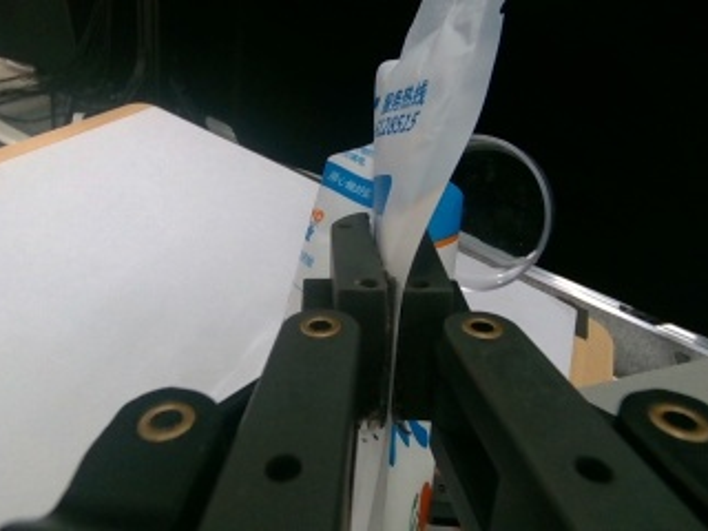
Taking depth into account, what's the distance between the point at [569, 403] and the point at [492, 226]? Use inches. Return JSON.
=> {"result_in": 8.1}
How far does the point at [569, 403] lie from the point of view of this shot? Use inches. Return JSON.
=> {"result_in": 2.4}
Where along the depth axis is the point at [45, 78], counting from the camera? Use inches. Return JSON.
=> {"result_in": 67.5}
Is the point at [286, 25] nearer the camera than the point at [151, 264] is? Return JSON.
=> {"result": false}
